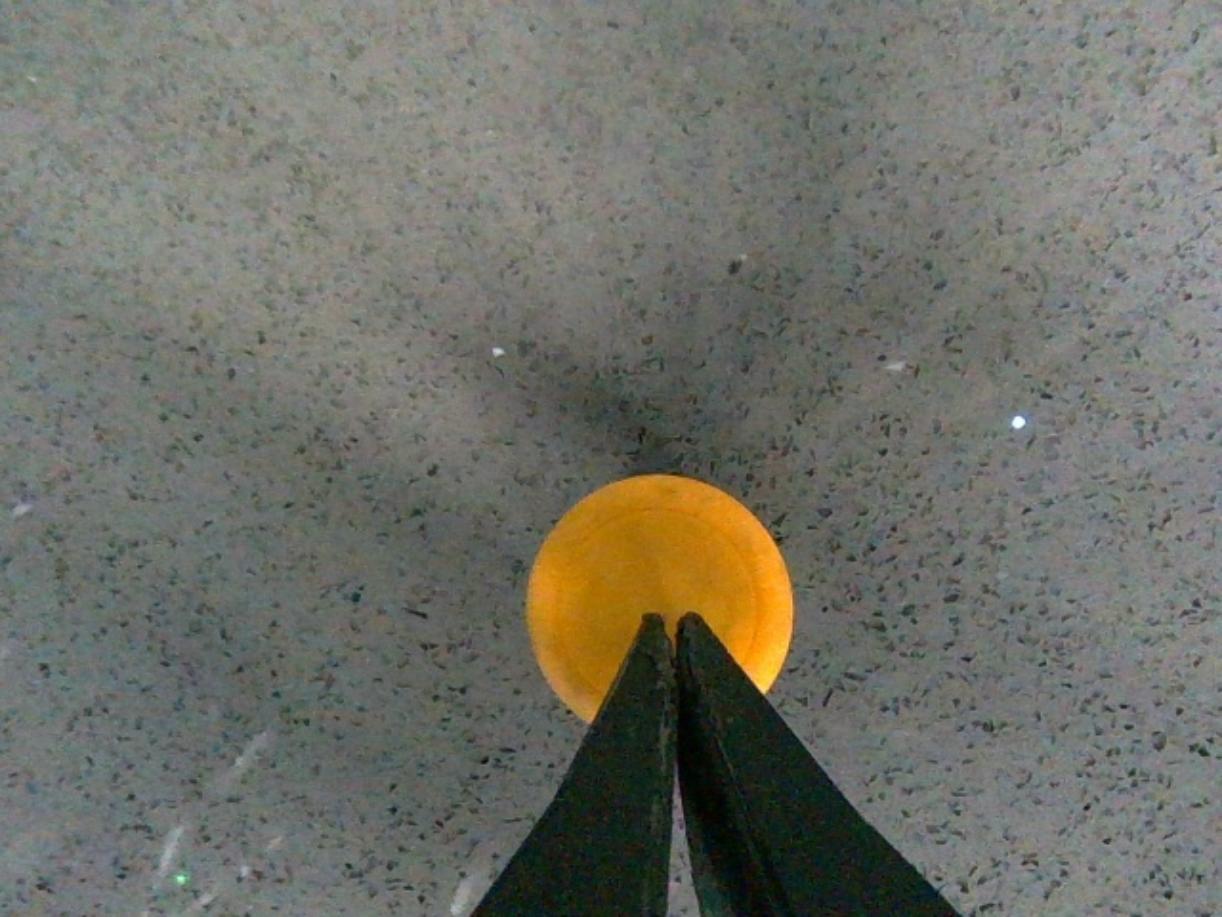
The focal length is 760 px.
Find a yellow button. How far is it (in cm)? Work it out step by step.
Pixel: (669, 545)
Endpoints: (528, 614), (785, 569)
Apparent span = √((785 − 528)² + (614 − 569)²) = 261 px
Actual span ≈ 3.6 cm
Depth = focal length × actual span ÷ apparent span = 760 × 3.6 ÷ 261 = 10.5 cm
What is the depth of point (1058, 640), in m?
0.16
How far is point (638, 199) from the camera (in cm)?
18.9
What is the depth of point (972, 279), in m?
0.18
